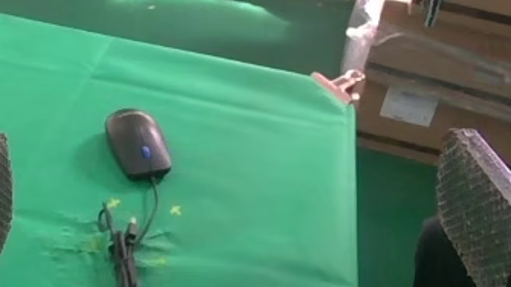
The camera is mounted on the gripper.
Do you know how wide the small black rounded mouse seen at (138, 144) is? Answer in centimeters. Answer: About 5.8 cm.
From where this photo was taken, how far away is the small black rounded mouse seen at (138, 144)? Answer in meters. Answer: About 0.716 m.
